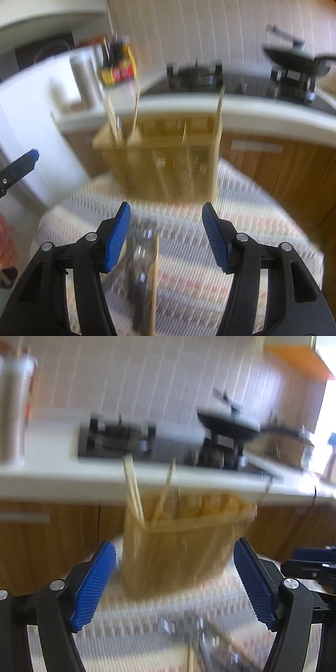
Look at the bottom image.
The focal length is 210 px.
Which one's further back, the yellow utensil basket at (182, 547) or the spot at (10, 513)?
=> My answer is the spot at (10, 513).
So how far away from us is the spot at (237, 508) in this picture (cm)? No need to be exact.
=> I'd estimate 33cm.
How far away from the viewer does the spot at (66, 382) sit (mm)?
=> 698mm or so.
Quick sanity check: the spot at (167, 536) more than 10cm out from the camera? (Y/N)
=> Y.
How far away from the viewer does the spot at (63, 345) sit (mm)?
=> About 600mm.
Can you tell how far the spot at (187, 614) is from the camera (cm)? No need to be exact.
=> Estimated at 28cm.
